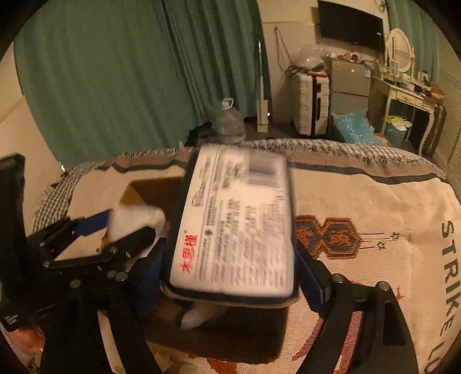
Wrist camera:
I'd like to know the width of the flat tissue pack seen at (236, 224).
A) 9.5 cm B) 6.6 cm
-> B) 6.6 cm
